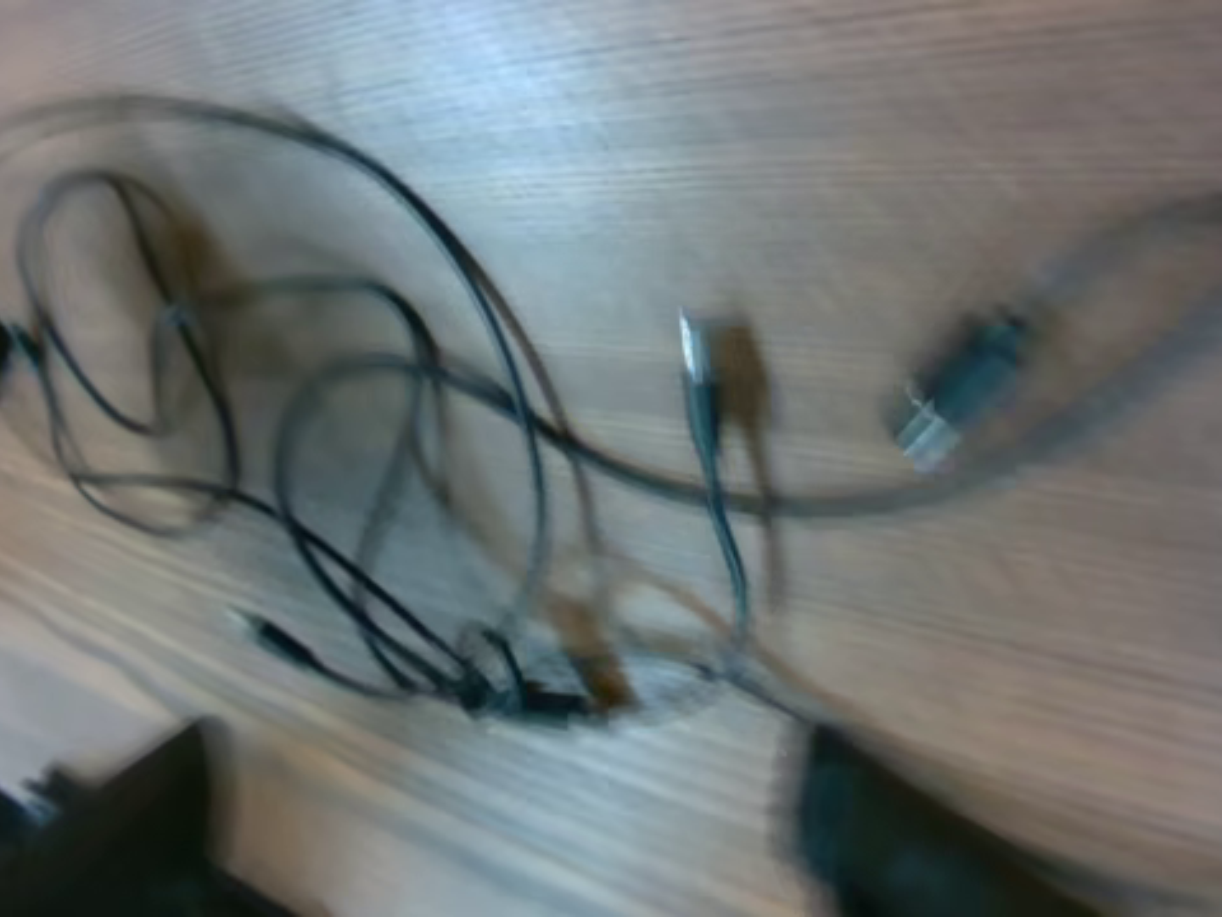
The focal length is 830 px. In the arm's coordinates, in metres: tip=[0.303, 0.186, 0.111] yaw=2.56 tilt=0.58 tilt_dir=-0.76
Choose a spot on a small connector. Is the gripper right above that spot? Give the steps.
Small connector: at (953, 393)
Spot straight below the gripper: (806, 465)
Error right in the image ≈ 0.028 m
Error up in the image ≈ 0.022 m
Image right, in the arm's axes = (cos(yaw), sin(yaw)) = (cos(2.56), sin(2.56)) = (-0.836, 0.549)
Image up, in the arm's axes = (-sin(yaw), cos(yaw)) = (-0.549, -0.836)
Move = error right × image right + error up × image up = 0.028 × (-0.836, 0.549) + 0.022 × (-0.549, -0.836) = (-0.035, -0.003) m
Target = tip + move = (0.303, 0.186) + (-0.035, -0.003) = (0.268, 0.183) m
Length of the move = √((-0.035)² + (-0.003)²) = 0.035 m
Lined up (within 0.02 m)? 0.035 ≥ 0.02, so no
